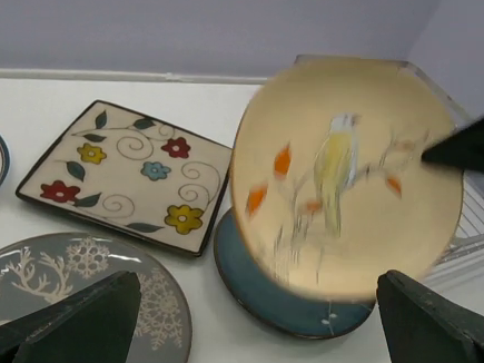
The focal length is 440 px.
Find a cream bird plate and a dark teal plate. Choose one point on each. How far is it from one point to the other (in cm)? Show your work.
Cream bird plate: pixel (336, 202), depth ≈ 36.6 cm
Dark teal plate: pixel (299, 316), depth ≈ 49.0 cm
Gap across the image ≈ 12.4 cm
Depth gap = 49.0 - 36.6 = 12.4 cm
Total distance = sqrt(gap across the image^2 + depth gap^2) = sqrt(12.4^2 + 12.4^2) = 17.5 cm
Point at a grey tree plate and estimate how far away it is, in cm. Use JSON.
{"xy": [40, 270], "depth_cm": 41.9}
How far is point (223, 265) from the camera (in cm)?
48.6
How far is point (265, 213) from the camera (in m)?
0.35
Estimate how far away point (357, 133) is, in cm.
37.4
